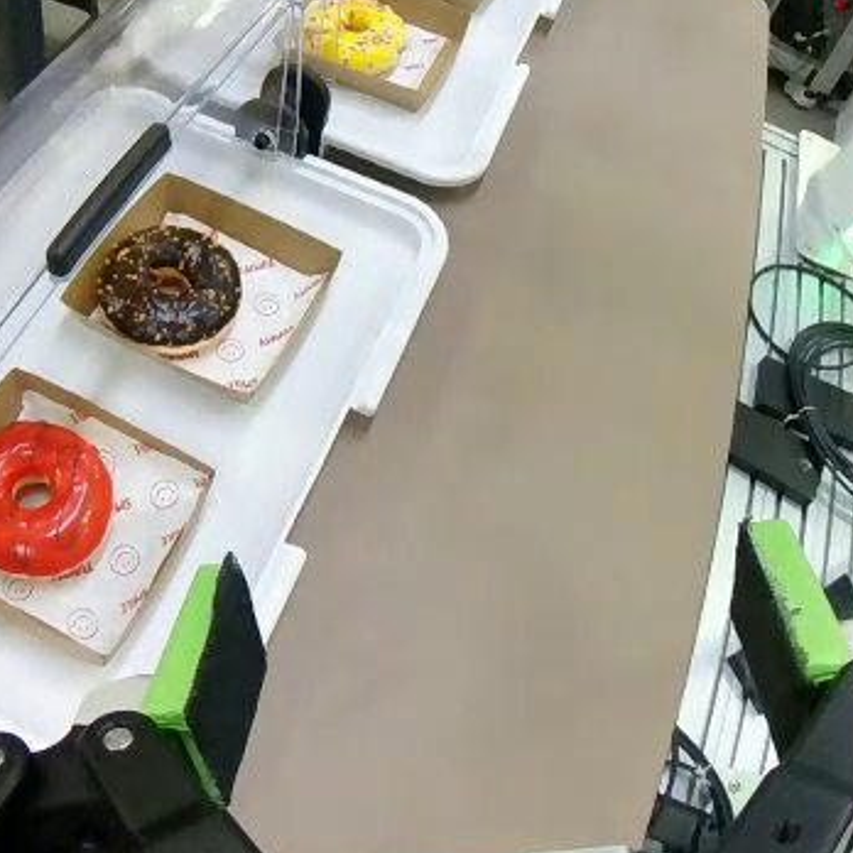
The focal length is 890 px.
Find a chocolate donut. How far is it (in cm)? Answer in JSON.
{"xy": [167, 288], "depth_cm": 55.6}
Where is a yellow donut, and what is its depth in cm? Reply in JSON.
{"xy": [354, 30], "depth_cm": 75.5}
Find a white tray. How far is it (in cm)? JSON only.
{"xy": [11, 680], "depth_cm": 41.0}
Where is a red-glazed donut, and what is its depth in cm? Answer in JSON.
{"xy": [33, 542], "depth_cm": 43.6}
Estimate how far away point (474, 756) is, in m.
0.455
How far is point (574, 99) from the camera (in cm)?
80.0
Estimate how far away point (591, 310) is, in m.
0.658
